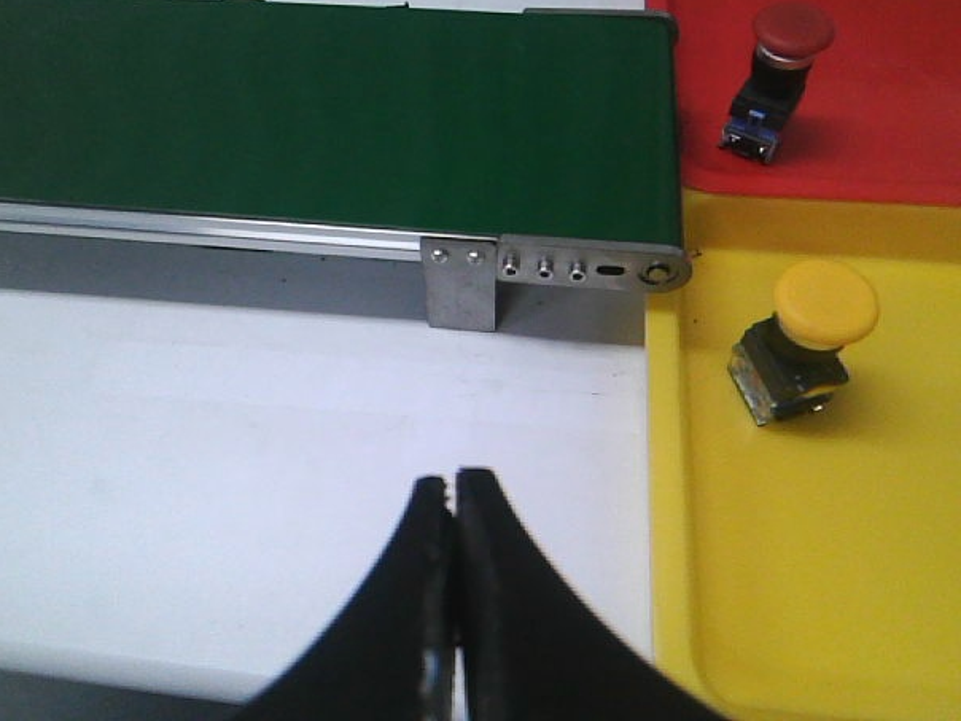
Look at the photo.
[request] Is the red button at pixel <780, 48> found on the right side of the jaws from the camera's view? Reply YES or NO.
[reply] YES.
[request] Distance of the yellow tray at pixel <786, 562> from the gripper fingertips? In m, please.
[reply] 0.251 metres.
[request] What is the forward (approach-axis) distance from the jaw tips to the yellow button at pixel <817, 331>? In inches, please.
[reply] 6.9 inches.
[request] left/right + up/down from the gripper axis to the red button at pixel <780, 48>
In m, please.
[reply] Right 0.155 metres, up 0.060 metres.
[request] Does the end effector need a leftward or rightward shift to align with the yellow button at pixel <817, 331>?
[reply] Right.
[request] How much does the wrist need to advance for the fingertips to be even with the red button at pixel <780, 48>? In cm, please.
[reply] 30.4 centimetres.
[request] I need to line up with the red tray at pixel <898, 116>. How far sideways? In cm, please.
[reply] Right 25.3 centimetres.
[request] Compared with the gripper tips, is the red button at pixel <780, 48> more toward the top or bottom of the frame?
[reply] Top.
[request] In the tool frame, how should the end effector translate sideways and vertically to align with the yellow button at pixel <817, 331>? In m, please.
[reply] Right 0.133 metres, down 0.036 metres.
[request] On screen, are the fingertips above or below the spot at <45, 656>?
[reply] Above.
